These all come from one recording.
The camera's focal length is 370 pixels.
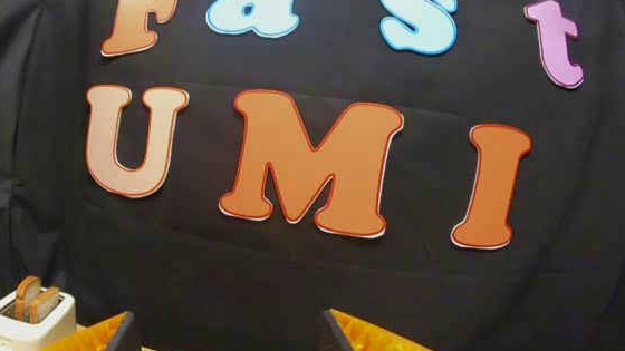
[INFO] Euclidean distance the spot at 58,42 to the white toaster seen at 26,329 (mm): 1023
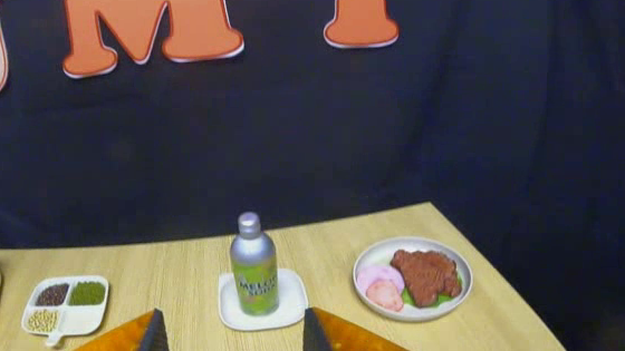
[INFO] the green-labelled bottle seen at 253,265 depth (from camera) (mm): 484
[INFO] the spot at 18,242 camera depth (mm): 846
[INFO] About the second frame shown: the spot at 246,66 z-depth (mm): 723
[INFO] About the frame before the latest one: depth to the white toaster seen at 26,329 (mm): 394
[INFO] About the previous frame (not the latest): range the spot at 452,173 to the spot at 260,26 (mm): 649
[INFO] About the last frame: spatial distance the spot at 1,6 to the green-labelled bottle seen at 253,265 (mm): 852
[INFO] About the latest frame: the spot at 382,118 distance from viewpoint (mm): 844
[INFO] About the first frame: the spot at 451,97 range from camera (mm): 847
